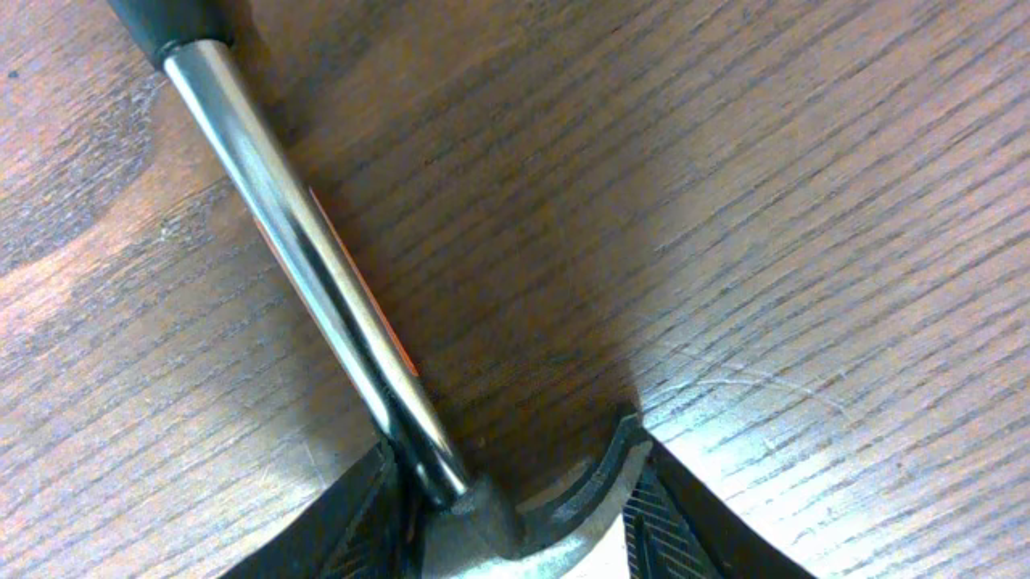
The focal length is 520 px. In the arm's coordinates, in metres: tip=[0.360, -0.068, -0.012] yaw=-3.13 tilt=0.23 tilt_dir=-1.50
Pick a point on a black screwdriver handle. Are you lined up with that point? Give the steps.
Black screwdriver handle: at (166, 23)
Where the gripper would land: (509, 468)
Gap right in the picture ≈ -0.052 m
Gap up in the picture ≈ 0.077 m
Picture right, in the arm's axes = (cos(yaw), sin(yaw)) = (cos(-3.13), sin(-3.13)) = (-1.000, -0.012)
Picture up, in the arm's axes = (-sin(yaw), cos(yaw)) = (0.012, -1.000)
Move = gap right × picture right + gap up × picture up = -0.052 × (-1.000, -0.012) + 0.077 × (0.012, -1.000) = (0.053, -0.076) m
Goal = tip + move = (0.360, -0.068) + (0.053, -0.076) = (0.413, -0.144) m
Distance to move = √(0.053² + (-0.076)²) = 0.093 m
Lined up (within 0.02 m)? 0.093 ≥ 0.02, so no
